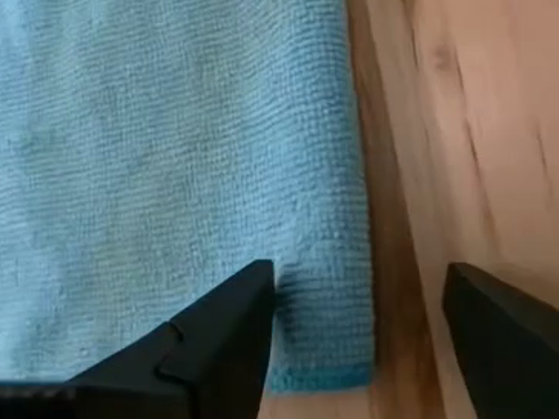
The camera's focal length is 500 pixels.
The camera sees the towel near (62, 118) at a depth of 0.144 m.
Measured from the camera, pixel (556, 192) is 0.097 m away.
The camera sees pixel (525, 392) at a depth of 0.071 m.
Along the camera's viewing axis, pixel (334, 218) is 0.106 m out.
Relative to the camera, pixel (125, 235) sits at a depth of 0.133 m.
